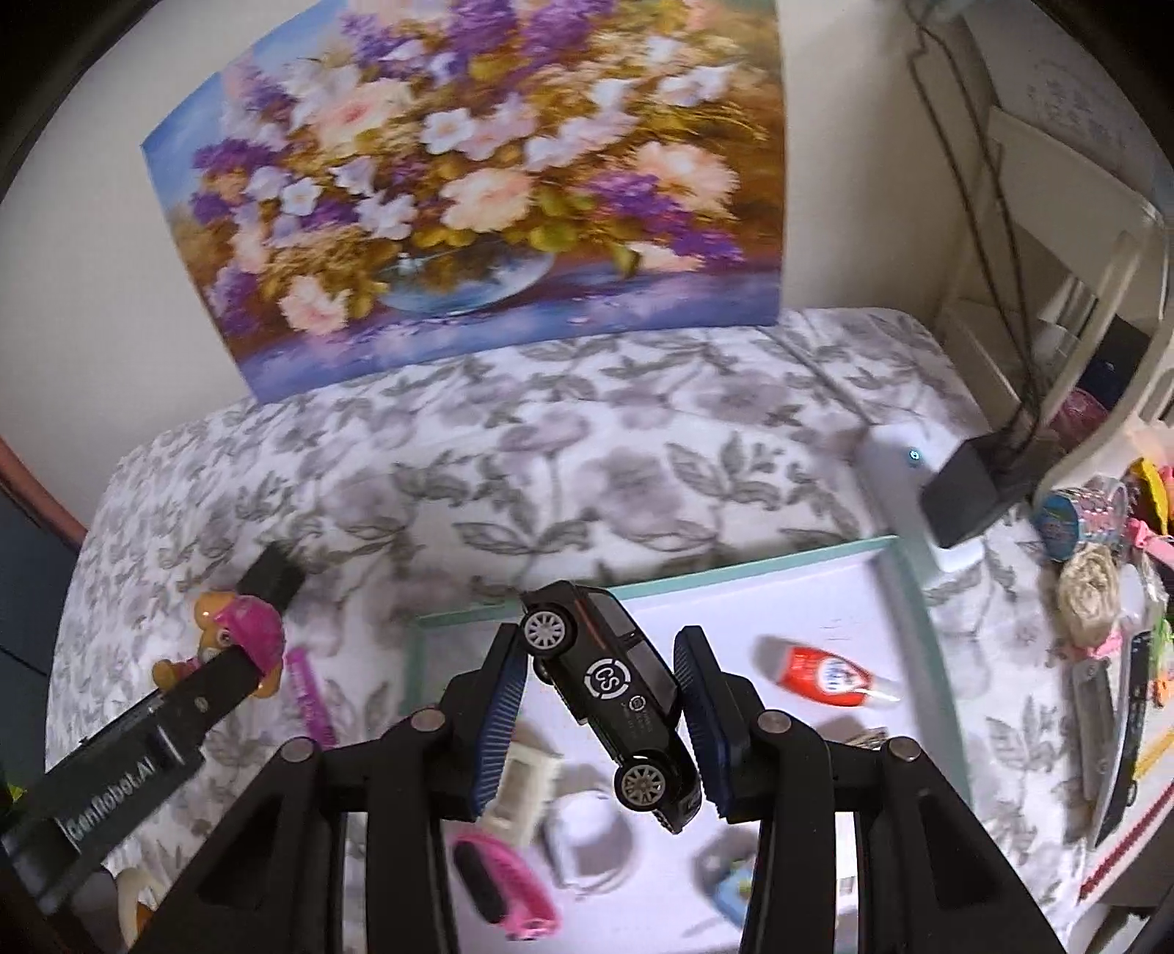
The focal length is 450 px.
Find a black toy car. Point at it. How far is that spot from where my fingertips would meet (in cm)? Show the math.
Where the fingertips would meet: at (598, 641), depth ≈ 12.9 cm
Black toy car: at (585, 643), depth ≈ 10.4 cm
Forward = object depth - fingertip depth = 10.4 - 12.9 = -2.5 cm
Right of the fingertips ≈ -0.3 cm
Down from the fingertips ≈ -0.7 cm
Total distance = √(forward² + right² + down²) = √((-2.5)² + (-0.3)² + (-0.7)²) = 2.6 cm
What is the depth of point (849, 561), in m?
0.241
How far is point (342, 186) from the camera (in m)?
0.257
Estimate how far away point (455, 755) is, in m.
0.069
